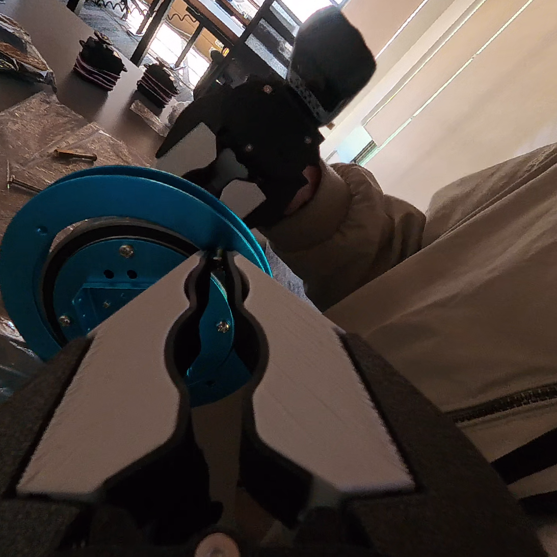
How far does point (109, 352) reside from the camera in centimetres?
8.4

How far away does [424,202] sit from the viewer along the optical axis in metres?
3.225

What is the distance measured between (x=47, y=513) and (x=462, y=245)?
13.61 inches

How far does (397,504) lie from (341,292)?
0.363 meters

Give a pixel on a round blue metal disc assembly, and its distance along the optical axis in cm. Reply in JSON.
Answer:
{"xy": [32, 254], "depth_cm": 14.6}

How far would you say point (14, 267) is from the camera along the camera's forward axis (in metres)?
0.148

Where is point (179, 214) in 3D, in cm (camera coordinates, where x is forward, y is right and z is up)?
(14.7, -3.7, 2.3)

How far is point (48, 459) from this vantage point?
0.062m

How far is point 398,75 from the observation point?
5.268 m

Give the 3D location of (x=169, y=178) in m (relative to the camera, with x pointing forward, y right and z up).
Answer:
(0.148, -0.041, 0.037)

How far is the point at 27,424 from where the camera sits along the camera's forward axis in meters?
0.067

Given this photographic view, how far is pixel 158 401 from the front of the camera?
74mm

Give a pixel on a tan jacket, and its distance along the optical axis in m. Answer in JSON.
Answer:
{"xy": [529, 280], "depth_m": 0.289}

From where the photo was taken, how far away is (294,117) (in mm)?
290
